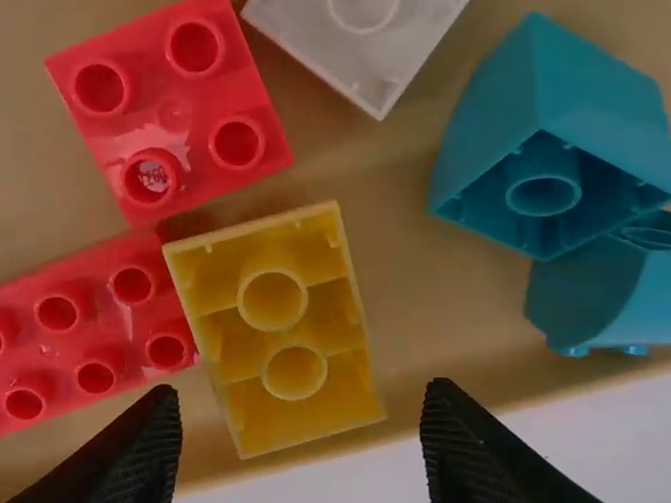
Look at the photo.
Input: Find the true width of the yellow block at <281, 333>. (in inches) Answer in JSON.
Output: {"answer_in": 1.3}
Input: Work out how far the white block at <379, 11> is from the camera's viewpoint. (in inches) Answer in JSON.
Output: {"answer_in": 3.4}
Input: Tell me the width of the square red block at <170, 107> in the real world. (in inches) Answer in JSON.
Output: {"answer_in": 1.3}
